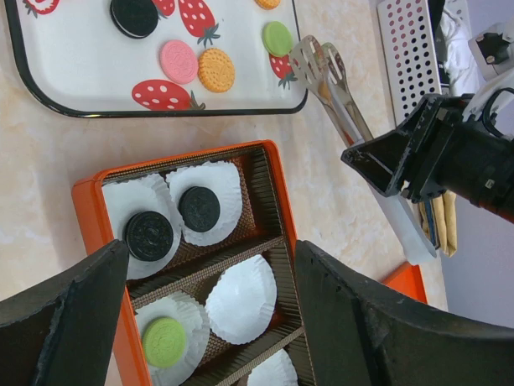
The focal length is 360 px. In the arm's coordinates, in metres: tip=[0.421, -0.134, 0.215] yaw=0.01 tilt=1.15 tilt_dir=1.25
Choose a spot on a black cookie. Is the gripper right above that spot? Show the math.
Black cookie: pixel (199, 207)
Spot straight below the gripper: (74, 255)
Gap right in the image ≈ 0.118 m
Gap up in the image ≈ 0.050 m
Image right, in the arm's axes = (cos(yaw), sin(yaw)) = (cos(0.01), sin(0.01)) = (1.000, 0.010)
Image up, in the arm's axes = (-sin(yaw), cos(yaw)) = (-0.010, 1.000)
Move = gap right * image right + gap up * image up = 0.118 * (1.000, 0.010) + 0.050 * (-0.010, 1.000) = (0.117, 0.051) m
Target = tip + move = (0.421, -0.134) + (0.117, 0.051) = (0.538, -0.083) m
Length of the move = sqrt(0.117^2 + 0.051^2) = 0.128 m
Lined up (within 0.02 m)? 0.128 >= 0.02, so no
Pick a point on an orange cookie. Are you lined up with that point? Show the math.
Orange cookie: pixel (217, 71)
Spot straight below the gripper: (74, 255)
Gap right in the image ≈ 0.135 m
Gap up in the image ≈ 0.202 m
Image right, in the arm's axes = (cos(yaw), sin(yaw)) = (cos(0.01), sin(0.01)) = (1.000, 0.010)
Image up, in the arm's axes = (-sin(yaw), cos(yaw)) = (-0.010, 1.000)
Move = gap right * image right + gap up * image up = 0.135 * (1.000, 0.010) + 0.202 * (-0.010, 1.000) = (0.133, 0.203) m
Target = tip + move = (0.421, -0.134) + (0.133, 0.203) = (0.554, 0.069) m
Length of the move = sqrt(0.133^2 + 0.203^2) = 0.243 m
Lined up (within 0.02 m)? 0.243 >= 0.02, so no
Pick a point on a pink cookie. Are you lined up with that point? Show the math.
Pink cookie: pixel (178, 60)
Spot straight below the gripper: (74, 255)
Gap right in the image ≈ 0.088 m
Gap up in the image ≈ 0.201 m
Image right, in the arm's axes = (cos(yaw), sin(yaw)) = (cos(0.01), sin(0.01)) = (1.000, 0.010)
Image up, in the arm's axes = (-sin(yaw), cos(yaw)) = (-0.010, 1.000)
Move = gap right * image right + gap up * image up = 0.088 * (1.000, 0.010) + 0.201 * (-0.010, 1.000) = (0.086, 0.202) m
Target = tip + move = (0.421, -0.134) + (0.086, 0.202) = (0.507, 0.068) m
Length of the move = sqrt(0.086^2 + 0.202^2) = 0.220 m
Lined up (within 0.02 m)? 0.220 >= 0.02, so no
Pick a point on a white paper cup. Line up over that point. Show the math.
White paper cup: pixel (244, 293)
Spot straight below the gripper: (74, 255)
Gap right in the image ≈ 0.186 m
Gap up in the image ≈ -0.039 m
Image right, in the arm's axes = (cos(yaw), sin(yaw)) = (cos(0.01), sin(0.01)) = (1.000, 0.010)
Image up, in the arm's axes = (-sin(yaw), cos(yaw)) = (-0.010, 1.000)
Move = gap right * image right + gap up * image up = 0.186 * (1.000, 0.010) + (-0.039) * (-0.010, 1.000) = (0.186, -0.037) m
Target = tip + move = (0.421, -0.134) + (0.186, -0.037) = (0.607, -0.171) m
Length of the move = sqrt(0.186^2 + (-0.037)^2) = 0.190 m
Lined up before the move (within 0.02 m)? 0.190 >= 0.02, so no
